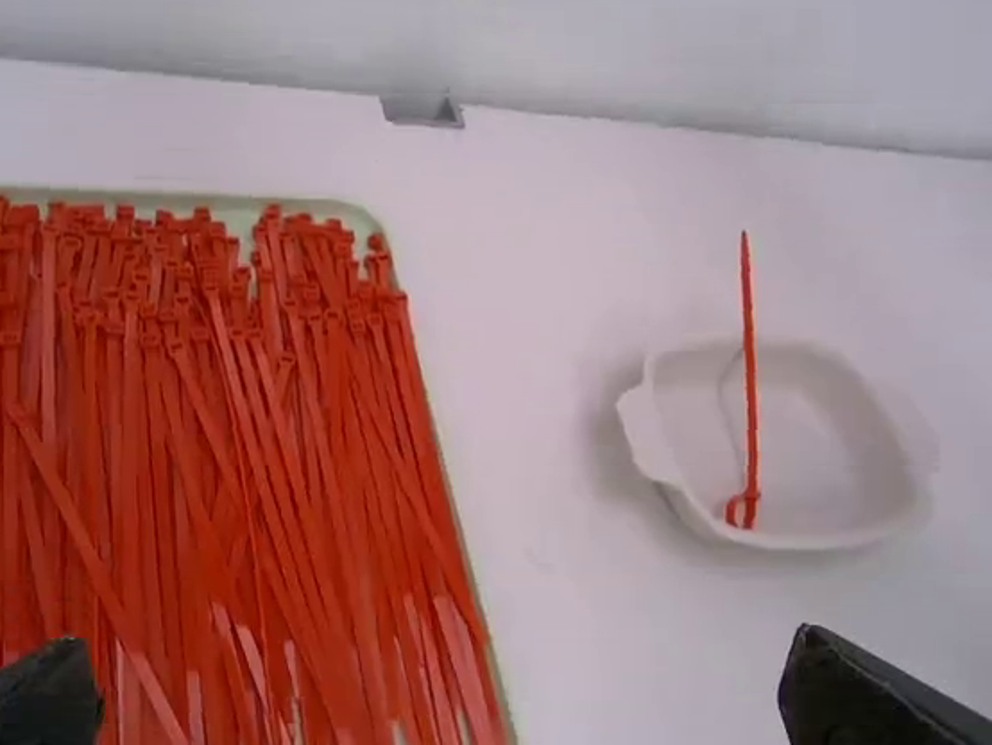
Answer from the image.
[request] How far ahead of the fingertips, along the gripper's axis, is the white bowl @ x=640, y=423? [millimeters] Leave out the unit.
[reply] 282
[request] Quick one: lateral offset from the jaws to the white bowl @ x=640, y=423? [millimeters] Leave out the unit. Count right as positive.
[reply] 114
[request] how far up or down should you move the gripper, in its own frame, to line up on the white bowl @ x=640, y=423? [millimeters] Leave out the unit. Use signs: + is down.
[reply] 105
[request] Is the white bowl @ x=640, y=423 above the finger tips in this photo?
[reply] yes
